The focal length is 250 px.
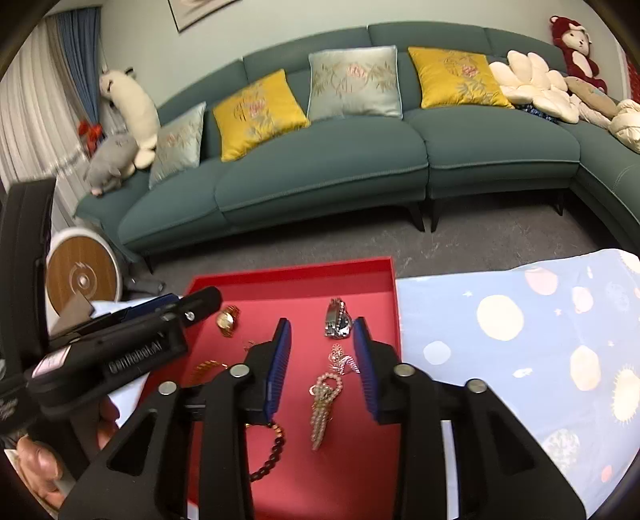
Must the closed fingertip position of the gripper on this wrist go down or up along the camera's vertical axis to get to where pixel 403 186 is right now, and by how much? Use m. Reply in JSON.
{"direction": "up", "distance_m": 0.256}

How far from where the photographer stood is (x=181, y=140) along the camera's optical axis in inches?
40.07

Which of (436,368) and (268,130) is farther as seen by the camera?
(268,130)

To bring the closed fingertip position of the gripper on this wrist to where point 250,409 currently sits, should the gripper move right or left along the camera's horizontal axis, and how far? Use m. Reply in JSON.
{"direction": "left", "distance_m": 0.023}

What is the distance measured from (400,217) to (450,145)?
41.2cm

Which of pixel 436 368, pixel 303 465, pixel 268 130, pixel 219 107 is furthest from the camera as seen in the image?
pixel 219 107

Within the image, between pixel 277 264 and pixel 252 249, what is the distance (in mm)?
200

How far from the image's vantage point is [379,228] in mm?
952

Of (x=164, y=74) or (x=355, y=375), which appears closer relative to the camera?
(x=355, y=375)

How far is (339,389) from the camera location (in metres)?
0.185

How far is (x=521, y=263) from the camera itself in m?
0.620

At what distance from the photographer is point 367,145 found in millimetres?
669

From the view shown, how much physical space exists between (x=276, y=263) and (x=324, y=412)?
83.2 cm

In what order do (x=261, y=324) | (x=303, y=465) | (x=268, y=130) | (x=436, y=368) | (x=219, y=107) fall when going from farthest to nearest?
(x=219, y=107) > (x=268, y=130) > (x=261, y=324) > (x=436, y=368) > (x=303, y=465)

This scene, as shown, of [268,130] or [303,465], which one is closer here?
[303,465]

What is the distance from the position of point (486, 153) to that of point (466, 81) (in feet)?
1.506

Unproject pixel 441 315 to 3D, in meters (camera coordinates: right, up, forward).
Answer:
(0.116, -0.054, 0.212)

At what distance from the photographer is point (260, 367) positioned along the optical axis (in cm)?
8.5

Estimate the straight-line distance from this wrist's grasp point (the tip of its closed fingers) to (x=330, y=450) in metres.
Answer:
0.115

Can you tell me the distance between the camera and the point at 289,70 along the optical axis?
0.993m

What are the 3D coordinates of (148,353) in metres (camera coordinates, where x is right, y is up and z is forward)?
(-0.073, -0.040, 0.081)

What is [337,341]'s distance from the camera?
0.226 m

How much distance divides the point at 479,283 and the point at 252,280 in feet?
0.815

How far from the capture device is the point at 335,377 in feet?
0.636

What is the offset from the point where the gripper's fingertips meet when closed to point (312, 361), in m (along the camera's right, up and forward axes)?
(-0.009, -0.059, 0.088)

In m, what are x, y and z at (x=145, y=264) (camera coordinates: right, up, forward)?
(-1.146, -0.031, 1.315)
